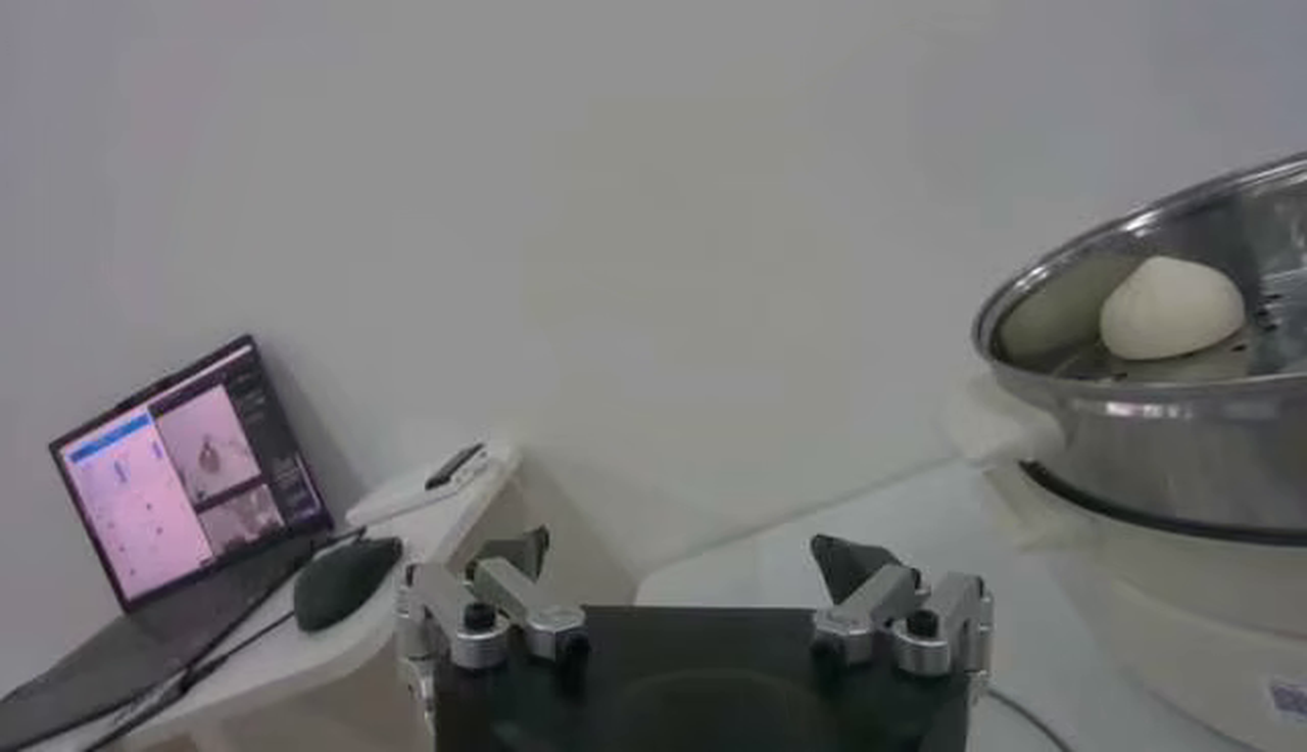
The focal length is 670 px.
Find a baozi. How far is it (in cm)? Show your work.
Pixel: (1169, 309)
Edges: (1161, 257), (1177, 355)
Size in the image = sqrt((1177 - 1161)^2 + (355 - 257)^2) = 99 px
Actual size ≈ 6.4 cm
Distance from the camera = focal length * actual size / size in the image = 670 * 6.4 / 99 = 43.3 cm
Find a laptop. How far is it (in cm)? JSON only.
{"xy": [174, 479], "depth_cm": 83.1}
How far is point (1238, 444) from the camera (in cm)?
25.6
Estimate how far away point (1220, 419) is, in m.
0.255
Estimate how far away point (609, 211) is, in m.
0.683
